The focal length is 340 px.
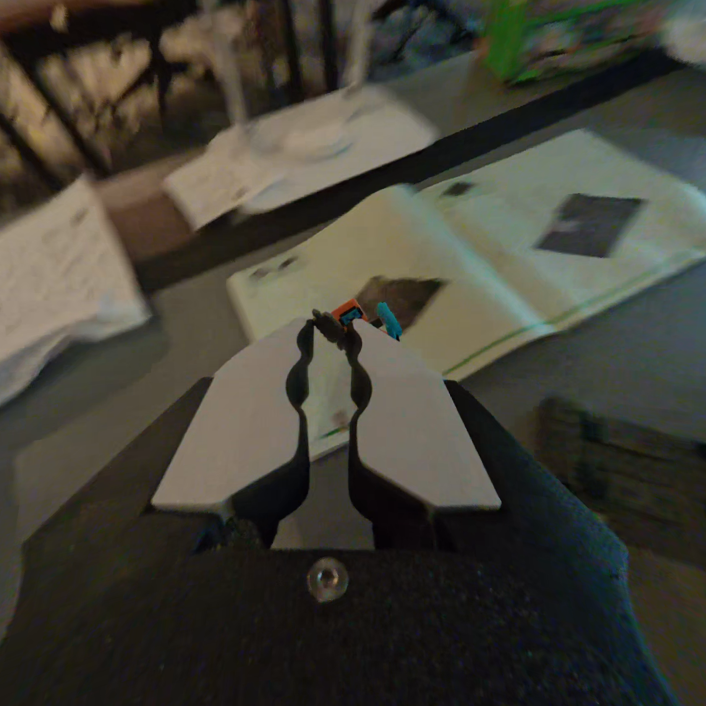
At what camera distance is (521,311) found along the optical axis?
9.35 inches

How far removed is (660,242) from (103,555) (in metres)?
0.377

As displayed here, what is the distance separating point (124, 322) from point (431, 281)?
230 millimetres

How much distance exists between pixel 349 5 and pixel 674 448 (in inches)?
131.59

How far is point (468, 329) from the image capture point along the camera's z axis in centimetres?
23.2

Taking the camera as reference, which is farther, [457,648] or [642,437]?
[642,437]

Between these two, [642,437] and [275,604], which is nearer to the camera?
[275,604]

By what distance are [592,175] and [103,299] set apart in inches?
17.04

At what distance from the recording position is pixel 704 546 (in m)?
0.181

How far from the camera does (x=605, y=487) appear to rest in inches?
7.65

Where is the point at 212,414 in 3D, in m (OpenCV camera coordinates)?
(-0.035, 0.015, 0.080)

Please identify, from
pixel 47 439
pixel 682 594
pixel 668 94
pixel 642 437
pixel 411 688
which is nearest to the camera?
pixel 411 688

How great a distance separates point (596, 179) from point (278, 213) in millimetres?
295

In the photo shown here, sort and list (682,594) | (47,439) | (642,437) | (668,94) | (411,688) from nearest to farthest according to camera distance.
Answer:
(411,688), (682,594), (642,437), (47,439), (668,94)

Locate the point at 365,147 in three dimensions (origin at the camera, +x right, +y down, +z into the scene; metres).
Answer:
(0.011, -0.224, 0.364)

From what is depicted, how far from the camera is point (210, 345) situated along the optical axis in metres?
0.257

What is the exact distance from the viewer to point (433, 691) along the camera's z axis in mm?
41

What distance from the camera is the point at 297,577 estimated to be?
0.163 ft

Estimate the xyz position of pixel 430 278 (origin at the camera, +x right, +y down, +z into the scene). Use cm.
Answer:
(5.5, -5.6, 25.3)

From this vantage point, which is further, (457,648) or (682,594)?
(682,594)

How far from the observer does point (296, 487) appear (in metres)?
0.072

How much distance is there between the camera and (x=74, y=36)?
3.356 ft

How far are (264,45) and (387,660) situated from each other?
97.18 inches
